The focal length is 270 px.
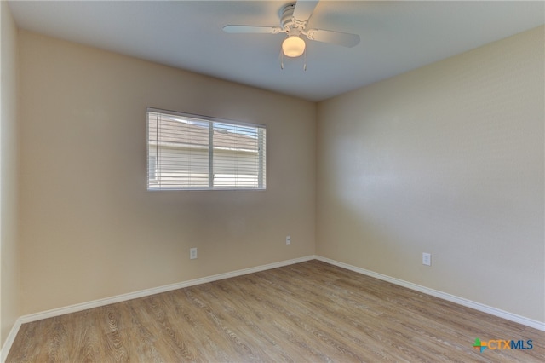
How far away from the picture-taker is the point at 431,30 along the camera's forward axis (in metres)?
2.18

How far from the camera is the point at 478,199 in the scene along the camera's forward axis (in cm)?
247

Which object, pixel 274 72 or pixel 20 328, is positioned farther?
pixel 274 72

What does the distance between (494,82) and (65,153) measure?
382 centimetres

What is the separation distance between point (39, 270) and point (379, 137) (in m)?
3.65

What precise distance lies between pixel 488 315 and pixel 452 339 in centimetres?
66

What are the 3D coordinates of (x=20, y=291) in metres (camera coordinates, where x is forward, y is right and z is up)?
(2.20, -2.05, -0.90)

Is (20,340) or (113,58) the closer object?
(20,340)

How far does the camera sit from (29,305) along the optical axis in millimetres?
2229

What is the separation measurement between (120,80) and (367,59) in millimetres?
2427

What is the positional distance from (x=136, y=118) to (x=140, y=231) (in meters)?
1.14

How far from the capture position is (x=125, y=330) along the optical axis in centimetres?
210

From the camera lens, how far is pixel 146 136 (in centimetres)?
276

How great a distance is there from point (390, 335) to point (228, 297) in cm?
149

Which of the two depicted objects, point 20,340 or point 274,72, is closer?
point 20,340

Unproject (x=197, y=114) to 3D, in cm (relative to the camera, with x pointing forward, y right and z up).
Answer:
(306, -85, 76)

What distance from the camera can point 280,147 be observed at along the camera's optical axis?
379 centimetres

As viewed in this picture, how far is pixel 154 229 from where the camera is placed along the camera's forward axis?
9.20 feet

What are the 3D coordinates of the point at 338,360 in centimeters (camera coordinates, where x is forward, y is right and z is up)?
(176, 43, -116)

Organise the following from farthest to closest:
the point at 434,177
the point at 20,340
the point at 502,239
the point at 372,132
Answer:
the point at 372,132 → the point at 434,177 → the point at 502,239 → the point at 20,340

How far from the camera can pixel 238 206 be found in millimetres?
3389

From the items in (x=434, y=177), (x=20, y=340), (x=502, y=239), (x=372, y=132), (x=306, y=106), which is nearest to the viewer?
(x=20, y=340)

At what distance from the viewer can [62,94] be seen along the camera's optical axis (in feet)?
7.73
